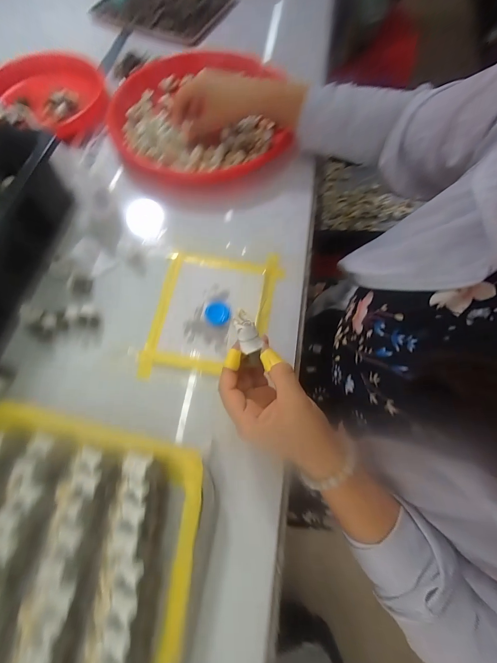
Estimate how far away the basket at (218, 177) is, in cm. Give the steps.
Endpoints: (108, 133), (291, 133)
Physical size ~ 29.1 cm
Size in pixels = 291 - 108 = 183 px
Focal length ~ 290 px
Depth = focal length * physical size / size in pixels = 290 * 29.1 / 183 = 46.1 cm
